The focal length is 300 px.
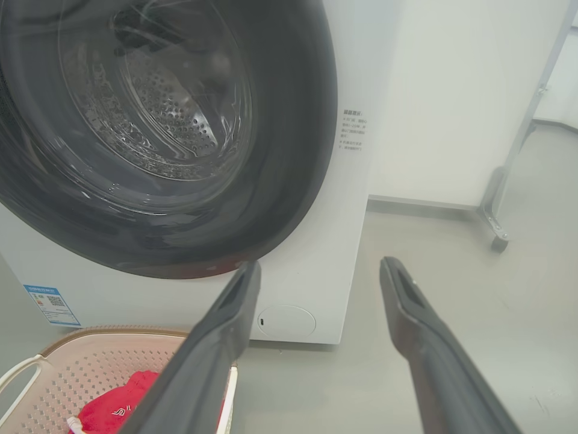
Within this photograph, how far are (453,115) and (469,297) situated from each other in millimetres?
492

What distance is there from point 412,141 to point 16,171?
0.843 m

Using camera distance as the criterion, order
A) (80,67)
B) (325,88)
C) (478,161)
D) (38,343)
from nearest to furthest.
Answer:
(325,88), (80,67), (38,343), (478,161)

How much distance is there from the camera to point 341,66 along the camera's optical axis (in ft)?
0.968

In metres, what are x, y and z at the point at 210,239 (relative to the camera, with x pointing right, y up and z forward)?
(-0.104, -0.030, 0.401)

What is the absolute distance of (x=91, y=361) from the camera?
44.1cm

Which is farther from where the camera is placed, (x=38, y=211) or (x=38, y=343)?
(x=38, y=343)

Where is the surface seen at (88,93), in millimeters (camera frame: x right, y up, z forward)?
(-251, 155, 399)

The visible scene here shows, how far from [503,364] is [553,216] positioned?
2.286ft

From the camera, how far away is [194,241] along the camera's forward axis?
0.410 metres

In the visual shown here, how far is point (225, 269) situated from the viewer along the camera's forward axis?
41.2 centimetres

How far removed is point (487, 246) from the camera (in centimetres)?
81.3

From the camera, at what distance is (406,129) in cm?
82.6

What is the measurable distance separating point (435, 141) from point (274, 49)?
71.4cm

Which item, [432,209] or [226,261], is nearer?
[226,261]

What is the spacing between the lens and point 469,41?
2.298 ft

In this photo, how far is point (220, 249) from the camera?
1.313ft

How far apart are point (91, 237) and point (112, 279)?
90mm

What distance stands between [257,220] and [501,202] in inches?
37.65

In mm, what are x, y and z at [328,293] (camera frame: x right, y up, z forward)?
(61, -120, 456)

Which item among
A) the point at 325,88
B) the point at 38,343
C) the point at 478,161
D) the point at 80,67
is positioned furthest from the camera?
the point at 478,161

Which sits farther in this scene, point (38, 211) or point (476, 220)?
point (476, 220)

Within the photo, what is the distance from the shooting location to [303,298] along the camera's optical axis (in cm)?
46.9
